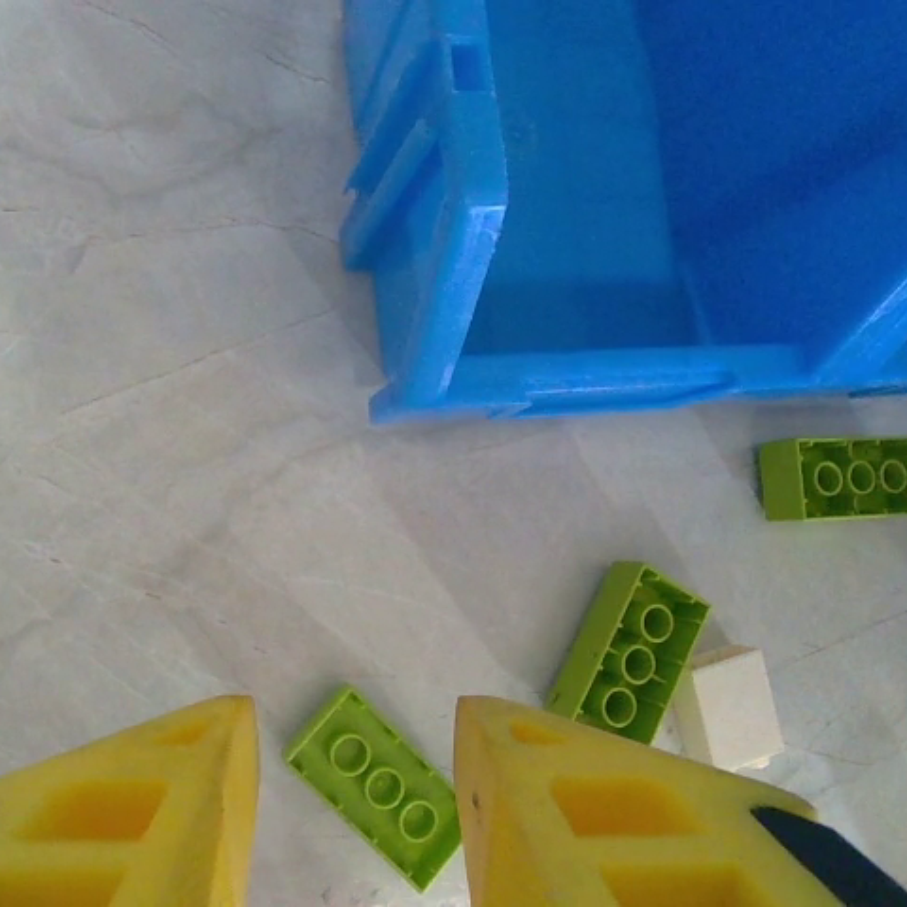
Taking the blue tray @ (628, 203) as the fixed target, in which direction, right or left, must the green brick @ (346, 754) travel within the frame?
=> Right.
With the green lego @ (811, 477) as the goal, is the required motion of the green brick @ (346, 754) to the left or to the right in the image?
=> Right.
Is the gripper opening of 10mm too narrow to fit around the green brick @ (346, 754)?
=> Yes.
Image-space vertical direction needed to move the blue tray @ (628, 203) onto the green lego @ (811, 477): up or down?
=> Down.
